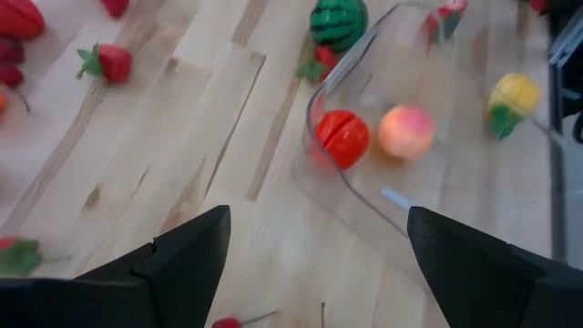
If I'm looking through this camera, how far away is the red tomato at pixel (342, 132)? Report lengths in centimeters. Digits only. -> 24.8
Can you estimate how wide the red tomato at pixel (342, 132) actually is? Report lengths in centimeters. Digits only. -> 4.9
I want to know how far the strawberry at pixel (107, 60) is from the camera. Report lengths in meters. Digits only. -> 0.255
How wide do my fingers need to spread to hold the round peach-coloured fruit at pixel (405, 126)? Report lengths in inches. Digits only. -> 2.1
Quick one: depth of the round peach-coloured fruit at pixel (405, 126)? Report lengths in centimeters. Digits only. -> 27.6
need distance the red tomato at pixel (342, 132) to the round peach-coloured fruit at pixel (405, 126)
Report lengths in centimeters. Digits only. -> 7.0
